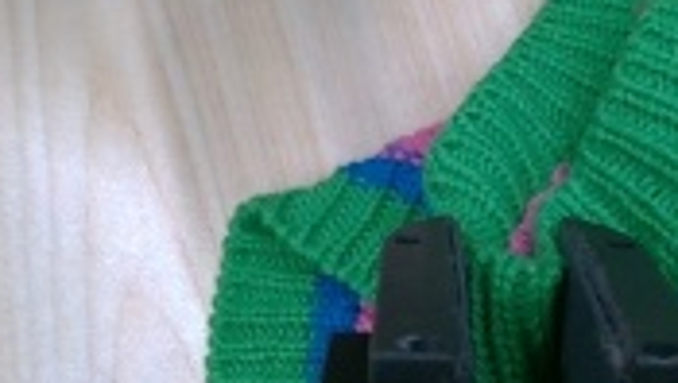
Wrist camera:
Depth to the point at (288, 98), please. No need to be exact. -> 16 cm, roughly.
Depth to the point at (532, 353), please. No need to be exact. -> 9 cm, roughly.
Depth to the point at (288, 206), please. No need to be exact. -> 13 cm, roughly.
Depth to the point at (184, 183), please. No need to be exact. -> 16 cm, roughly.
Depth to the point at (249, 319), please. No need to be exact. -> 13 cm, roughly.
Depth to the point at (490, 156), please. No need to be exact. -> 12 cm, roughly.
